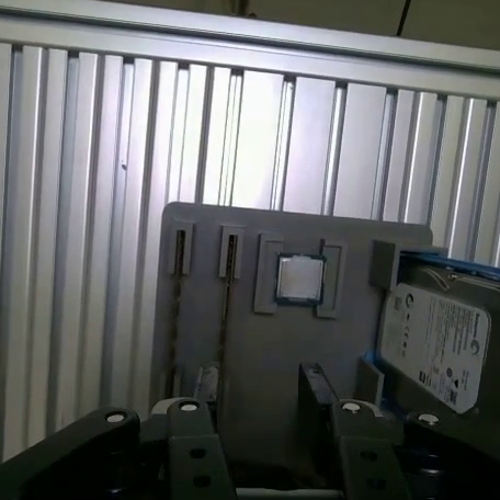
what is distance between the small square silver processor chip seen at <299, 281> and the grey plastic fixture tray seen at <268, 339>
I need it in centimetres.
5.2cm
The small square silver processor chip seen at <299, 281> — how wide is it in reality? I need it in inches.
1.3in
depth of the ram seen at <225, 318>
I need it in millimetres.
324mm
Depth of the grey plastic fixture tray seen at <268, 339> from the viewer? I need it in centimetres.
33.0cm
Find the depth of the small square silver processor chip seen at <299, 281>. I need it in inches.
12.5in
